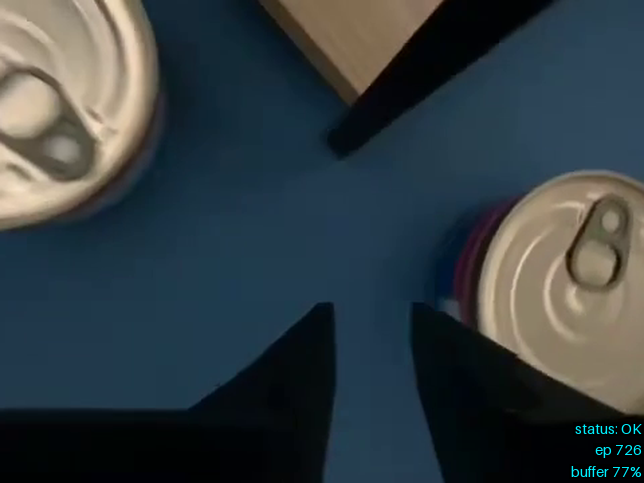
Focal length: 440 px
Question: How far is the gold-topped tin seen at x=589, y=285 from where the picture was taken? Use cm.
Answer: 13.9

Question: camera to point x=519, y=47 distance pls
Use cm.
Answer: 18.2

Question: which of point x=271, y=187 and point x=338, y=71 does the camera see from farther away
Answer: point x=271, y=187

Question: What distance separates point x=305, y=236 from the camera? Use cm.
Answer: 16.5

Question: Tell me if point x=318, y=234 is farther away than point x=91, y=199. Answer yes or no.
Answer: Yes.

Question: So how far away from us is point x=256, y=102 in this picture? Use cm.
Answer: 16.4

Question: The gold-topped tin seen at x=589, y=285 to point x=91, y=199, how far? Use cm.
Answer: 15.2

